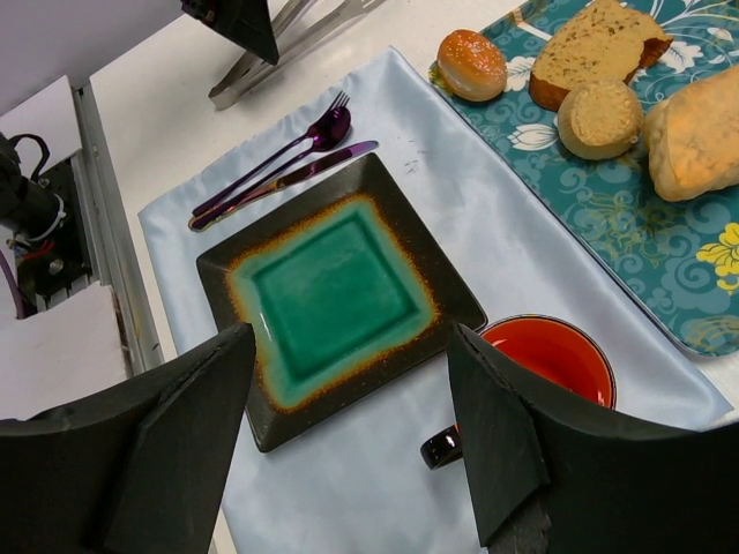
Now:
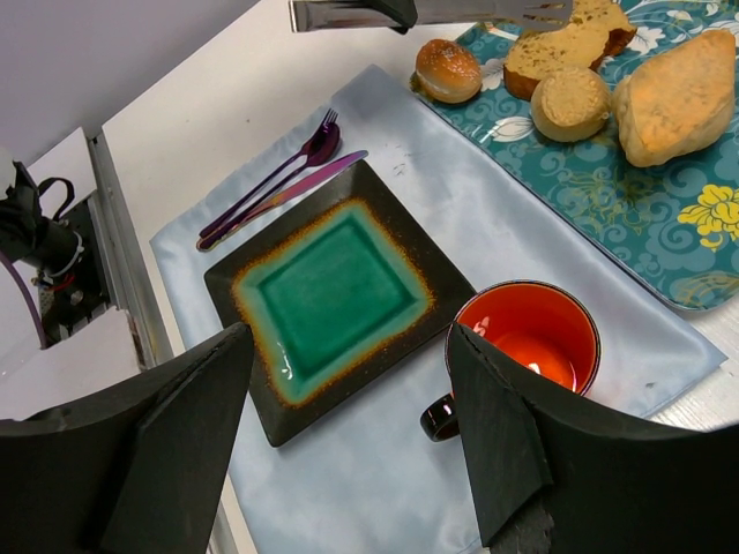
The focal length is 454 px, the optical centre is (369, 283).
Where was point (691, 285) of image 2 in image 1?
[702, 327]
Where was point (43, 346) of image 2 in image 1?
[19, 316]
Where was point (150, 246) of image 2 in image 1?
[138, 219]
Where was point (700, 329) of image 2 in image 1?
[707, 374]
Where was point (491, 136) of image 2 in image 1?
[510, 142]
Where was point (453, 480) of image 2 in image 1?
[444, 503]
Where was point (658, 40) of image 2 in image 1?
[695, 59]
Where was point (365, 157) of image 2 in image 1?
[376, 149]
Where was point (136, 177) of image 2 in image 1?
[126, 140]
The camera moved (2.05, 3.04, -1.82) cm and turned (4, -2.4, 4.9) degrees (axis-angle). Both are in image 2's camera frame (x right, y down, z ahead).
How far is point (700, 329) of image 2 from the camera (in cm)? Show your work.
Match in image 1: (707, 374)
Lens distortion: small
Without the rotation = (707, 374) rotated by (-4, 2.4, -4.9) degrees = (751, 379)
Disparity in x = 751 - 700 = 51 px
Pixels from centre = 751 - 369 = 382 px
Depth = (focal length · move right - pixels from centre · move ahead) / disparity = (454 · 2.05 - 382 · (-1.82)) / 51 = (930.7 - (-695.24)) / 51 = 1625.94 / 51 = 31.9 cm
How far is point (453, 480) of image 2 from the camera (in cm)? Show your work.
Match in image 1: (444, 503)
Lens distortion: small
Without the rotation = (444, 503) rotated by (-4, 2.4, -4.9) degrees = (488, 537)
Disparity in y = 537 - 480 = 57 px
Pixels from centre = 537 - 283 = 254 px
Depth = (focal length · move down - pixels from centre · move ahead) / disparity = (454 · 3.04 - 254 · (-1.82)) / 57 = (1380.16 - (-462.28)) / 57 = 1842.44 / 57 = 32.3 cm
